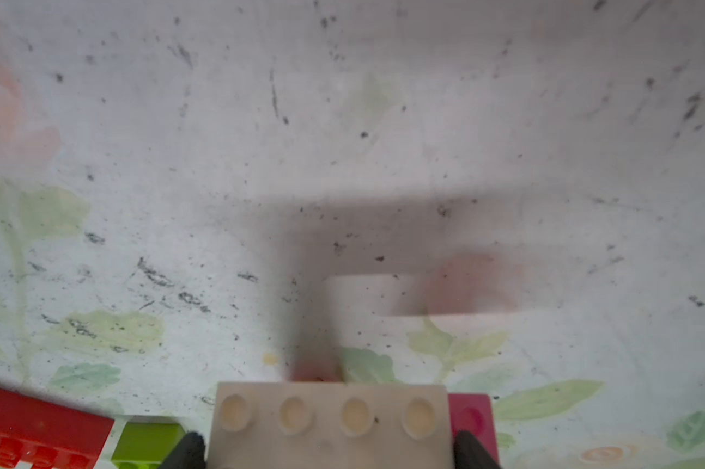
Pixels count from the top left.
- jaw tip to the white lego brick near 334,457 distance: 1.6 centimeters.
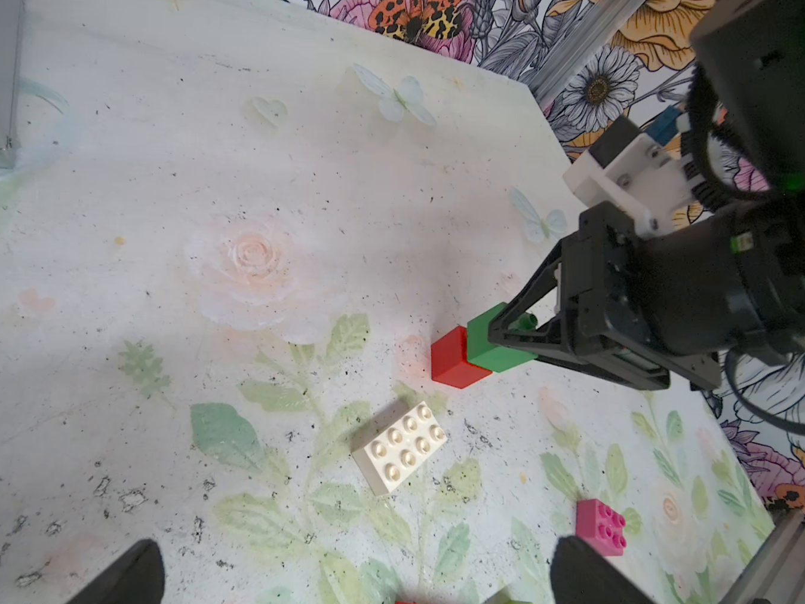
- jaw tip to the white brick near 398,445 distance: 17.9 centimeters.
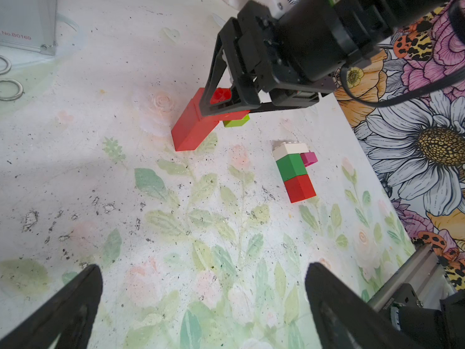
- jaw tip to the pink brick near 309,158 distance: 37.1 centimeters.
